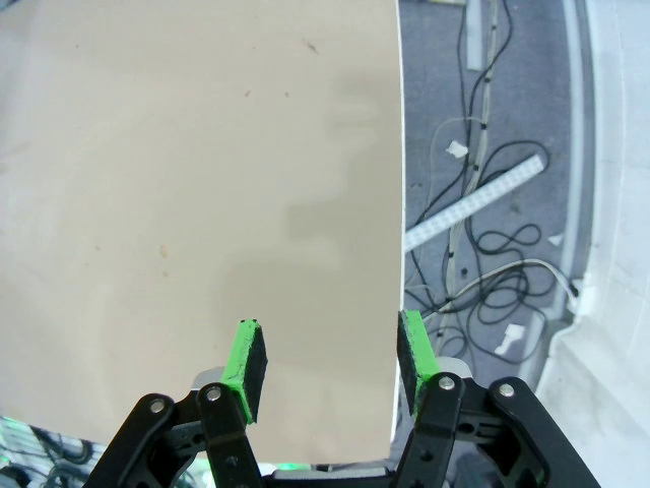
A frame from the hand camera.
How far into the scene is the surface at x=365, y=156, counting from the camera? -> 296 millimeters
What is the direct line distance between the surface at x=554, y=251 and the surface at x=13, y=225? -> 1382 millimeters
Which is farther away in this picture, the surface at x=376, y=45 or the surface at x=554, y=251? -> the surface at x=554, y=251
